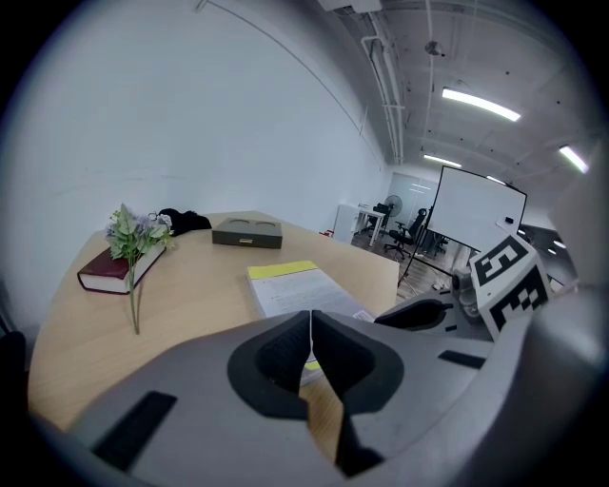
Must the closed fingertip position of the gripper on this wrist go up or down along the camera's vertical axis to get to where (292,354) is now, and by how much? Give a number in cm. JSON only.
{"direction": "down", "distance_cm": 1.9}

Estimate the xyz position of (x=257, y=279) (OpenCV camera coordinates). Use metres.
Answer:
(-0.110, 0.081, 0.298)

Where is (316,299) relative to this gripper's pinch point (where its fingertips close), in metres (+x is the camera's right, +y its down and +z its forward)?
(0.009, 0.061, 0.165)

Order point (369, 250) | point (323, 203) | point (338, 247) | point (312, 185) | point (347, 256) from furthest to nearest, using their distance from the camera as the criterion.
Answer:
point (369, 250) > point (323, 203) > point (312, 185) > point (338, 247) > point (347, 256)

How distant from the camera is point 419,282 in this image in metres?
1.931

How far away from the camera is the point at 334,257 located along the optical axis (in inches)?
20.28

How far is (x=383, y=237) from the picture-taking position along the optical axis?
170.45 inches

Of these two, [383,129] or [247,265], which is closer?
[247,265]

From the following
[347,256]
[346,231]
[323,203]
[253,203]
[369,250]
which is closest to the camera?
[347,256]

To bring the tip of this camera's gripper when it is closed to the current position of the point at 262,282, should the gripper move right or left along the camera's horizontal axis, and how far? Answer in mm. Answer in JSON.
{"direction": "left", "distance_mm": 106}

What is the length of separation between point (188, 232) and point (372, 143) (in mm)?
3655

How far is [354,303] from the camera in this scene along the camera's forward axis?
0.276 meters

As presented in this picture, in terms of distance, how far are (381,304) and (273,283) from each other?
256mm

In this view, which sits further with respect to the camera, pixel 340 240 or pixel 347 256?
pixel 340 240

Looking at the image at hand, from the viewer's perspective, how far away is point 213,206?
79.1 cm

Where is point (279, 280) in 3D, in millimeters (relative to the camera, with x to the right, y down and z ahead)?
(-64, 85, 312)

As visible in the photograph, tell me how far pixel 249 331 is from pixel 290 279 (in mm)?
254

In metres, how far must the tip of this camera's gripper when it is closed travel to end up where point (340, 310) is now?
0.170

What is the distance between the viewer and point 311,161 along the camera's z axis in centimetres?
139.8

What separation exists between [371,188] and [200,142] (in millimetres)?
3976

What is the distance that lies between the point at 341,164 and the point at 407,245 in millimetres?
3003

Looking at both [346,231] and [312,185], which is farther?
[346,231]

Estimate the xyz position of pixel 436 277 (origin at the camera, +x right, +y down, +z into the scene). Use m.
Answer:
(2.500, 0.684, 2.204)

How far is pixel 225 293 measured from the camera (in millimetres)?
258

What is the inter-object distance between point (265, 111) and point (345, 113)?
1.437 meters

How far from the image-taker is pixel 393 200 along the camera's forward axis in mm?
4134

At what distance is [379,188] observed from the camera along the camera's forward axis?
170.89 inches
